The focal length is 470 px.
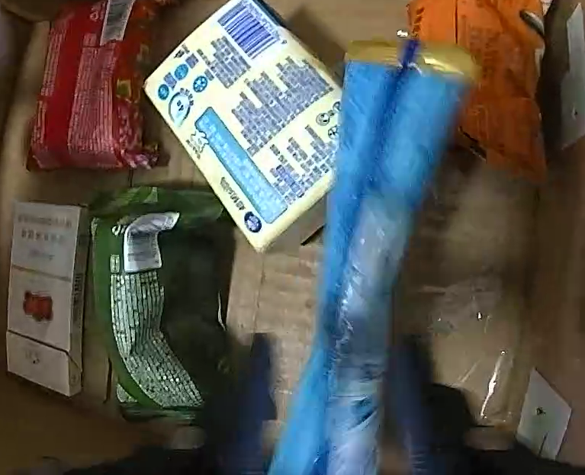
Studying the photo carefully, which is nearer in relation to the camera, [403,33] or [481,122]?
[481,122]

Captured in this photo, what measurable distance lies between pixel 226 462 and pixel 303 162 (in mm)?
101

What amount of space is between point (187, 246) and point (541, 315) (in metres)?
0.14

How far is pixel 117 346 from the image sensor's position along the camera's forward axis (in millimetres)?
179

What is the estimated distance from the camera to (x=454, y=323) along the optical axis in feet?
0.60

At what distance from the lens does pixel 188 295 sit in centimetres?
19.5

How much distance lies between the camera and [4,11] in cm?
23.7

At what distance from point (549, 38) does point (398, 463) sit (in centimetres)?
19.1

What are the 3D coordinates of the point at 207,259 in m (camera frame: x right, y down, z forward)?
(-0.037, 0.010, 0.202)

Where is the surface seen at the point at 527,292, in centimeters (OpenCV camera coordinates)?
(9.6, 2.3, 17.5)

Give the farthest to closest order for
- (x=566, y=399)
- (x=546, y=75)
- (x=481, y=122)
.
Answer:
1. (x=546, y=75)
2. (x=481, y=122)
3. (x=566, y=399)

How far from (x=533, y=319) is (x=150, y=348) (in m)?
0.15

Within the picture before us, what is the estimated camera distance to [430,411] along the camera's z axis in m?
0.09

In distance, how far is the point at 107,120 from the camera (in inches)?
8.06

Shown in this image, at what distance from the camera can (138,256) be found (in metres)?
0.18

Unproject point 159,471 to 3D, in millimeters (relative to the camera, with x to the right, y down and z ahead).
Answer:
(-23, 40, 71)

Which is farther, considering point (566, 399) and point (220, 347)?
point (220, 347)

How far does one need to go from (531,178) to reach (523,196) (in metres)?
0.03

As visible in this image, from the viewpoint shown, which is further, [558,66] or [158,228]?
[158,228]

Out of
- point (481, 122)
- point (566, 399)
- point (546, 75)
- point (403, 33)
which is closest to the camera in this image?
point (566, 399)

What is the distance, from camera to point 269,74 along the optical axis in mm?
159

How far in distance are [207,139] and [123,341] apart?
86mm

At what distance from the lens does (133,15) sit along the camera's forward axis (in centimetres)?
20.4
